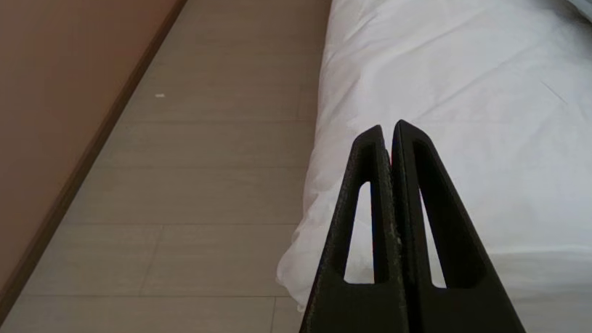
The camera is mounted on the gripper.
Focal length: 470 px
Operator: Do you think the point at (192, 99) or the point at (277, 158) is closer to the camera?
Options: the point at (192, 99) | the point at (277, 158)
Robot: the point at (277, 158)
Operator: Please tell me the depth of the point at (38, 209) as seen from the camera.
Options: 1.178 metres | 2.162 metres
Robot: 1.178 metres
Operator: Which sits closer to the camera, the point at (350, 46) or the point at (574, 143), in this frame?
Options: the point at (350, 46) | the point at (574, 143)
Robot: the point at (574, 143)
Operator: Could you tell me how far apart the point at (195, 227) and the point at (350, 46) really are?
Options: 1.043 metres | 0.697 metres
Robot: 0.697 metres
Operator: For this image, determine the depth of the point at (62, 36).
Options: 0.656 metres | 2.464 metres | 4.776 metres | 1.271 metres
Robot: 1.271 metres
Operator: What depth would a depth sensor at the camera report for the point at (195, 227)?
Options: 1.190 metres | 0.746 metres
Robot: 1.190 metres
